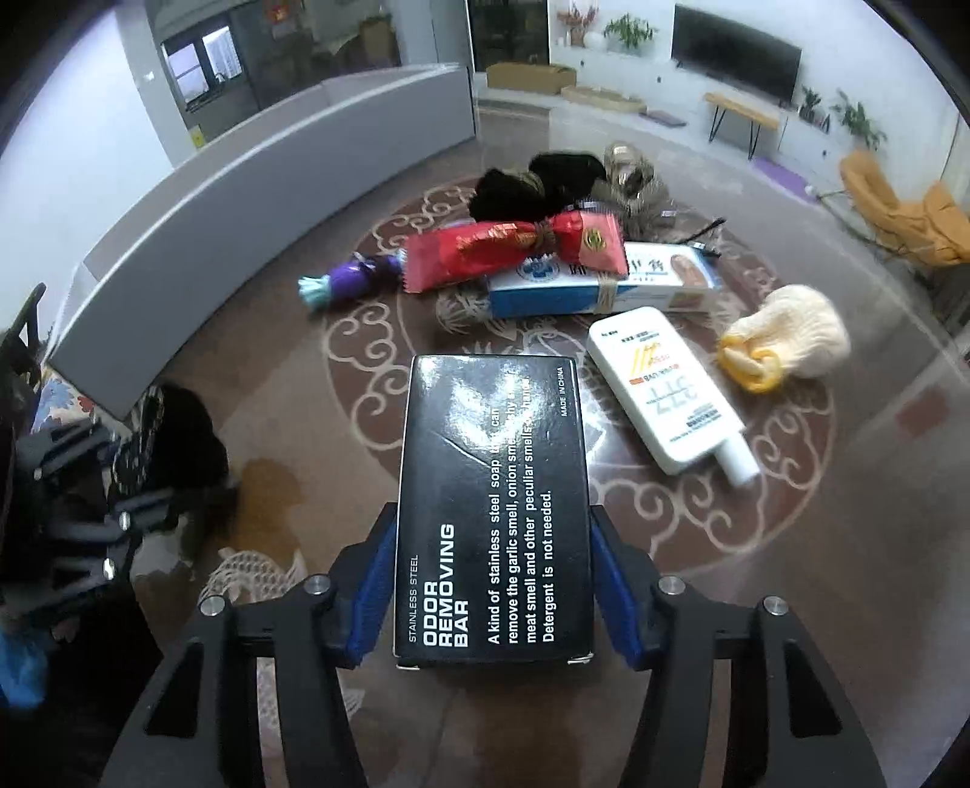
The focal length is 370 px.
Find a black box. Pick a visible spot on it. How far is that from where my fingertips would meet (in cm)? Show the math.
Where the fingertips would meet: pixel (493, 518), depth ≈ 12.9 cm
Black box: pixel (495, 485), depth ≈ 10.8 cm
Forward = object depth - fingertip depth = 10.8 - 12.9 = -2.1 cm
Right of the fingertips ≈ 0.0 cm
Down from the fingertips ≈ -1.6 cm
Distance = sqrt(forward^2 + right^2 + down^2) = sqrt((-2.1)^2 + 0.0^2 + (-1.6)^2) = 2.6 cm
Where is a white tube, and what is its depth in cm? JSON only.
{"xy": [664, 388], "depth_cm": 16.1}
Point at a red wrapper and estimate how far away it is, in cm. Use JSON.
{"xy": [516, 252], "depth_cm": 17.7}
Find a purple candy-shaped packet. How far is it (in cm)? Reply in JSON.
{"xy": [346, 282], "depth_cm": 21.5}
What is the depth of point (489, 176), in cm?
20.6
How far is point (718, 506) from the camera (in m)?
0.15
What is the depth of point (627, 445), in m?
0.17
